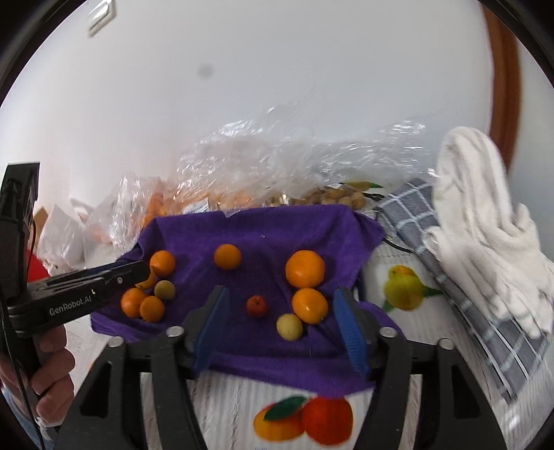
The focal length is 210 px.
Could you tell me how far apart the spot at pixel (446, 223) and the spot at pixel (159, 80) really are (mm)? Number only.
504
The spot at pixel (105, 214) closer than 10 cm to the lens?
no
